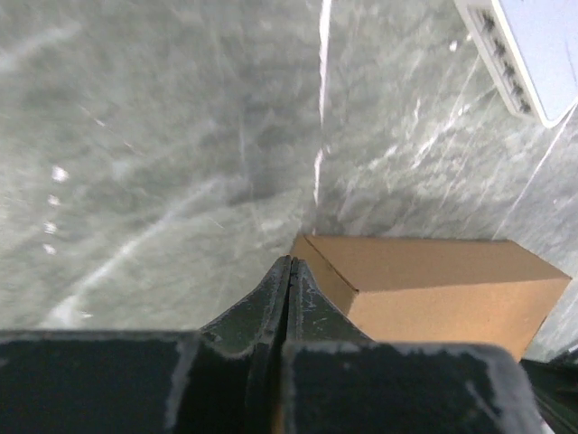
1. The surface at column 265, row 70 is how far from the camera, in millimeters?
roughly 148 mm
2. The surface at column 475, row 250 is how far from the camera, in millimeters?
roughly 240 mm
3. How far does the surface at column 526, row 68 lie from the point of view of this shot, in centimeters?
roughly 17.4 cm
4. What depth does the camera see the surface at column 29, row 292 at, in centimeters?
roughly 15.1 cm
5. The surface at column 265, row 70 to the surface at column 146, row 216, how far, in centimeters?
roughly 7.3 cm
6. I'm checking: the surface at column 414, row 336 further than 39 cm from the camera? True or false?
false
